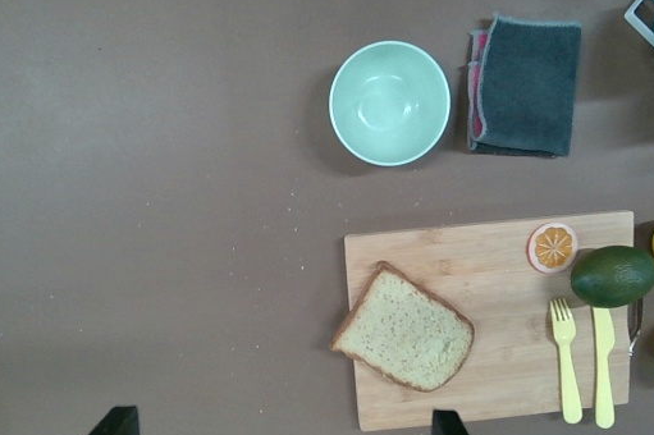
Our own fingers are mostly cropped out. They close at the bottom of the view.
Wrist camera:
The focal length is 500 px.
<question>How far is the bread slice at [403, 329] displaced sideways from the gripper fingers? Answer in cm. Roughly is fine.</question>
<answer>10 centimeters right.</answer>
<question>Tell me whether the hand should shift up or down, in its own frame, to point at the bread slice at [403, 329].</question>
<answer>Down.</answer>
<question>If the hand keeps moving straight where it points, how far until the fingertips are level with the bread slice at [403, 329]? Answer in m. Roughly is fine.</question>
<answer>0.38 meters.</answer>
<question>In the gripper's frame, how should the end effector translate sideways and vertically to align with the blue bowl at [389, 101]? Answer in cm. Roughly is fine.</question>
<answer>8 centimeters right; 16 centimeters up.</answer>
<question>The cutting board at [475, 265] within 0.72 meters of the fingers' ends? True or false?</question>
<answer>True.</answer>
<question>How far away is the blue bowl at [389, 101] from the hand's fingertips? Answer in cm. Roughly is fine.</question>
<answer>42 centimeters.</answer>
